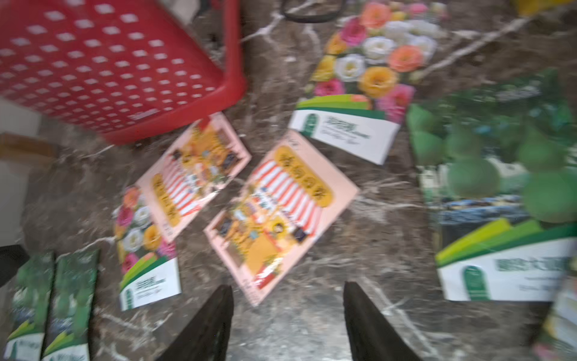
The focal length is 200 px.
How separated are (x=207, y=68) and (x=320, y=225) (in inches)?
8.24

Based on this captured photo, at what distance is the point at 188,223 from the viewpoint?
0.288 meters

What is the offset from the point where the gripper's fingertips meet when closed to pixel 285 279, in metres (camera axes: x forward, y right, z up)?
(0.134, -0.002, -0.055)

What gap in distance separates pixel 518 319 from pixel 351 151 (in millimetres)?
188

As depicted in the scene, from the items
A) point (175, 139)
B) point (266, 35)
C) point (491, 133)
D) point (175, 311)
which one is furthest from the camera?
point (175, 139)

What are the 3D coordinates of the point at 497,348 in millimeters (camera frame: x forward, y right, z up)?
(165, 172, -129)

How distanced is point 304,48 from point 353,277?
0.270m

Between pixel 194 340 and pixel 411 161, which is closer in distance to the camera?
pixel 194 340

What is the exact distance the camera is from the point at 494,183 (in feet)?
0.590

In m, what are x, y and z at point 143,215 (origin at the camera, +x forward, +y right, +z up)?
(0.322, -0.229, -0.055)

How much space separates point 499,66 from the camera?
0.642ft

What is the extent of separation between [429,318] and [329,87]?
24.5 cm

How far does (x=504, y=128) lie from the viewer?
0.184 metres

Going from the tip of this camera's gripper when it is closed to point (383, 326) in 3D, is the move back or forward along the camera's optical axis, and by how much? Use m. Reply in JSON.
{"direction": "back", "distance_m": 0.028}

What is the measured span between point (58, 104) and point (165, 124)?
0.356ft

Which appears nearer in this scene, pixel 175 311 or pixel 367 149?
pixel 367 149

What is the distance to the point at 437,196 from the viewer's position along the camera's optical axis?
19.3cm

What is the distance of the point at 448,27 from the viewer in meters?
0.216

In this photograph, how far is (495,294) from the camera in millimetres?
169

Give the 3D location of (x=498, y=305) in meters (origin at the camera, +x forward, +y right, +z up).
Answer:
(0.169, 0.177, -0.098)

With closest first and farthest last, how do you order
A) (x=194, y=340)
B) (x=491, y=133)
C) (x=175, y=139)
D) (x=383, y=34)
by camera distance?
1. (x=194, y=340)
2. (x=491, y=133)
3. (x=383, y=34)
4. (x=175, y=139)

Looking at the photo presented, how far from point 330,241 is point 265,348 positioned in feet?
0.437

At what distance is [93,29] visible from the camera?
0.167m

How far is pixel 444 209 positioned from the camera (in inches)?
7.46

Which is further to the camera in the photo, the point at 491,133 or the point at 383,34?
the point at 383,34

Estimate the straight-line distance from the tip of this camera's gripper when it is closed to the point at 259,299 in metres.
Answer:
0.163

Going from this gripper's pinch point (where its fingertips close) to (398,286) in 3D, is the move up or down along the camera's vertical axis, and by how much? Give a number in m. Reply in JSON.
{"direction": "down", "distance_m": 0.046}
